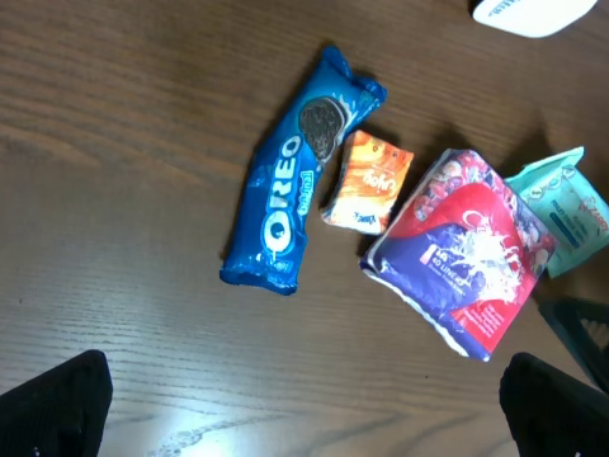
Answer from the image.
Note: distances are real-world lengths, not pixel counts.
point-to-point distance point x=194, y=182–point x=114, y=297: 10 cm.
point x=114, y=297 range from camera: 30 cm.
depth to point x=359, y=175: 31 cm.
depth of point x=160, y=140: 30 cm.
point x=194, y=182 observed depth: 31 cm.
